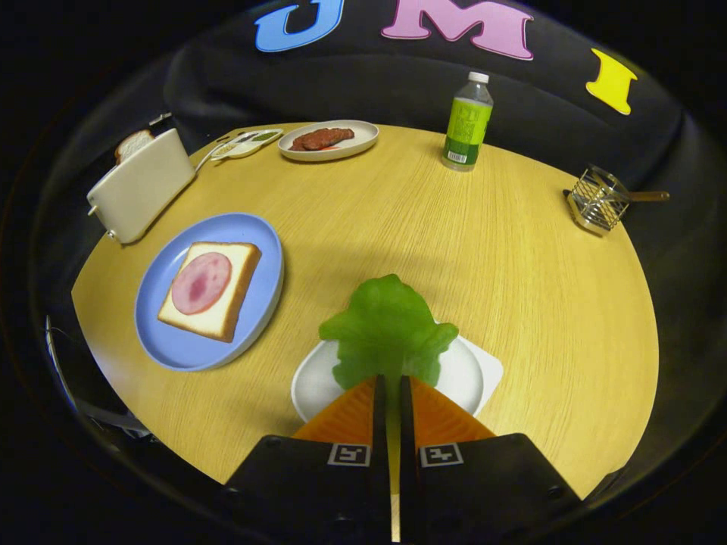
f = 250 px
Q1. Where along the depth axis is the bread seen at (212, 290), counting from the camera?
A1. 208 millimetres

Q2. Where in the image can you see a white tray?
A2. (469, 376)

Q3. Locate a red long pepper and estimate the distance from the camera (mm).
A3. can't see any red long pepper

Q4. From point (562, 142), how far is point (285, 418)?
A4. 807 millimetres

